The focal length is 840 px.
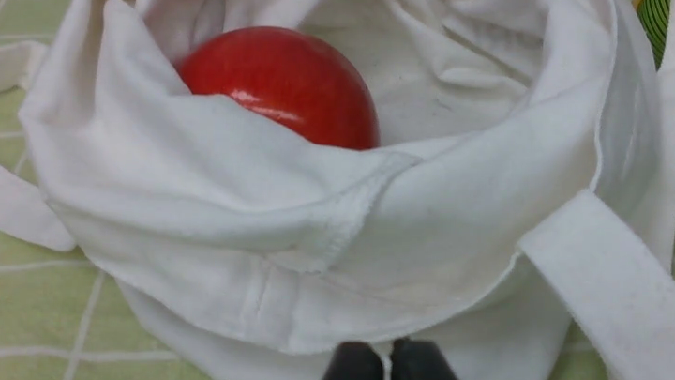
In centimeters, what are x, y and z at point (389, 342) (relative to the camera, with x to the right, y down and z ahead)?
(1.4, 4.2, 23.3)

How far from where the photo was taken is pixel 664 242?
29.3 centimetres

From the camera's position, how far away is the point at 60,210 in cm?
24.8

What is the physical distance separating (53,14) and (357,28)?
172 mm

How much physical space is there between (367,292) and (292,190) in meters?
0.036

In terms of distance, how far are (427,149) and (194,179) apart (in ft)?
0.232

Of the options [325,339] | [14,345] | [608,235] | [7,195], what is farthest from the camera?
[7,195]

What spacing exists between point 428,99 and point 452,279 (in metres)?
0.151

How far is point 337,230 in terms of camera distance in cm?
21.6

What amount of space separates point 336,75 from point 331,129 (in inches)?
0.89

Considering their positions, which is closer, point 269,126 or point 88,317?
point 269,126

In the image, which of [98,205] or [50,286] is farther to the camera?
[50,286]

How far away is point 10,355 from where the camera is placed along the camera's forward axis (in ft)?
0.942

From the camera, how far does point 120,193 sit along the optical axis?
0.790 feet

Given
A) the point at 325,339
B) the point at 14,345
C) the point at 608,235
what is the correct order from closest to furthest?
1. the point at 608,235
2. the point at 325,339
3. the point at 14,345

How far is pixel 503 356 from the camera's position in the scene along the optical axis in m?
0.246

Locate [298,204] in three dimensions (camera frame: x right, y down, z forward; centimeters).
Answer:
(-1.0, 0.4, 22.2)

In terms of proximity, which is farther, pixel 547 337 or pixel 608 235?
pixel 547 337

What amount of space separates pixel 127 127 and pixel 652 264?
0.153m

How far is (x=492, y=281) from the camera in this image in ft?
0.754

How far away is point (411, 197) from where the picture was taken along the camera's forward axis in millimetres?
217

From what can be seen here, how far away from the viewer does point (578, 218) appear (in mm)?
215

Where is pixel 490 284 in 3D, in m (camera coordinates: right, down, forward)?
(0.042, 0.026, 0.228)
